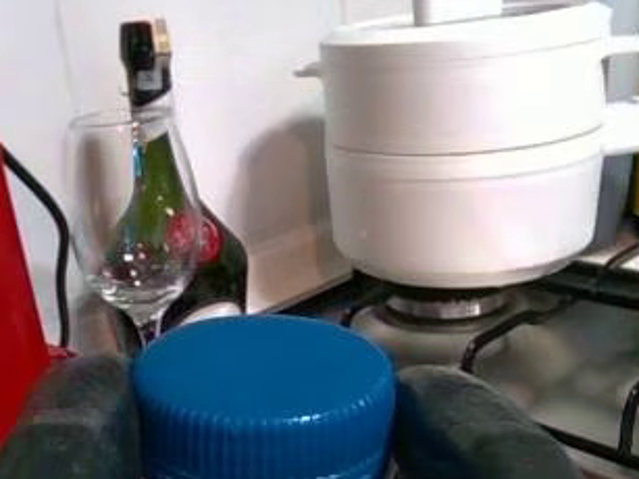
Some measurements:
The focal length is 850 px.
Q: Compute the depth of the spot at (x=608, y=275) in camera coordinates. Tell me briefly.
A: The estimated depth of the spot at (x=608, y=275) from the camera is 26 inches.
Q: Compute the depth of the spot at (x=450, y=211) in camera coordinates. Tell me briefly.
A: The estimated depth of the spot at (x=450, y=211) from the camera is 22 inches.
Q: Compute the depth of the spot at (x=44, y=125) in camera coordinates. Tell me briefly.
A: The estimated depth of the spot at (x=44, y=125) from the camera is 23 inches.
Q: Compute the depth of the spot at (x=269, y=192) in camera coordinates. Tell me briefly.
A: The estimated depth of the spot at (x=269, y=192) from the camera is 29 inches.
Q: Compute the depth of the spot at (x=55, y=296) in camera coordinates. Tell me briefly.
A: The estimated depth of the spot at (x=55, y=296) from the camera is 21 inches.
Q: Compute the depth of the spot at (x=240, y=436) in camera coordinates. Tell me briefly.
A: The estimated depth of the spot at (x=240, y=436) from the camera is 3 inches.
